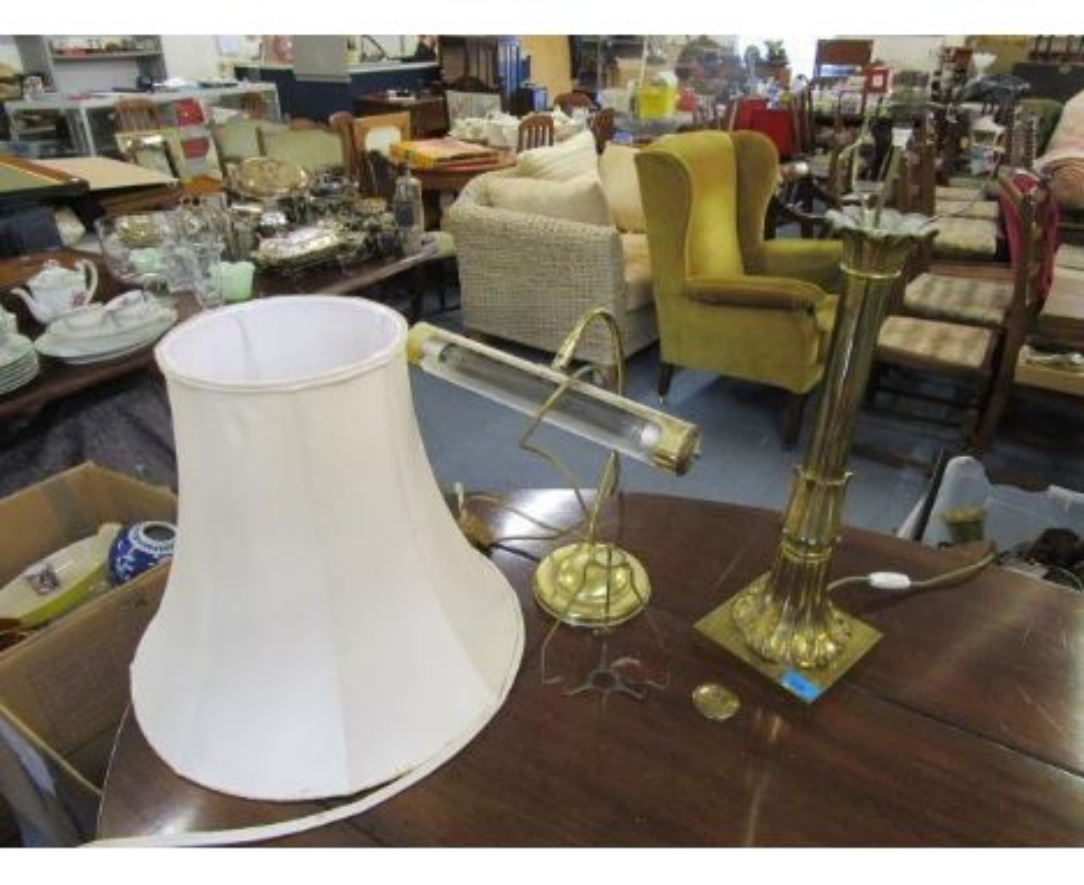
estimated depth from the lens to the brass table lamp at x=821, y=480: 94.3 centimetres
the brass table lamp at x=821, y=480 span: 46.2 centimetres
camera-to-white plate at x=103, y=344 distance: 192.9 centimetres
